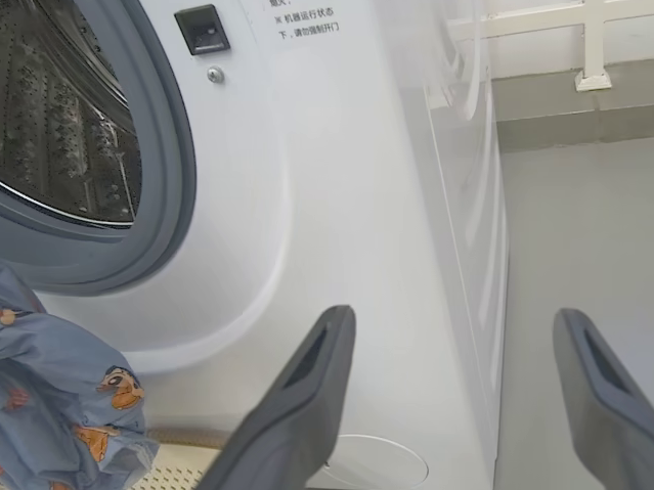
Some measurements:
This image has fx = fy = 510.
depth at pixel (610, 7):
80.5 centimeters
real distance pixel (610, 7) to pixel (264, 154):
83.0 centimeters
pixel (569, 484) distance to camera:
43.8 centimeters
